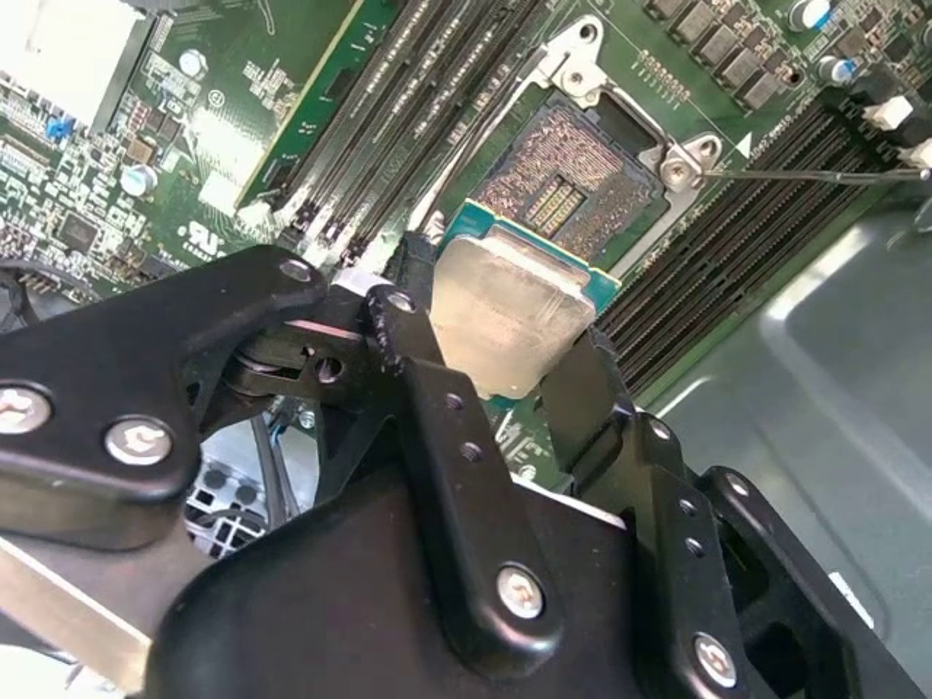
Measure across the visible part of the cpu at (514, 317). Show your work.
True span: about 4.0 cm
Edge pixels: (434, 273), (568, 348)
Apparent span = sqrt((568 - 434)^2 + (348 - 273)^2) = 154 px
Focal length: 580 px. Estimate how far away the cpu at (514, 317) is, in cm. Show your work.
Distance = focal length * true span / apparent span = 580 * 4.0 / 154 = 15.1 cm
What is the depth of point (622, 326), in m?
0.226
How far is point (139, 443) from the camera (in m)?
0.060
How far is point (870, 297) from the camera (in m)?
0.191
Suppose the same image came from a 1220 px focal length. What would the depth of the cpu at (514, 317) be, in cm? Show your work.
Distance = focal length * true span / apparent span = 1220 * 4.0 / 154 = 31.7 cm
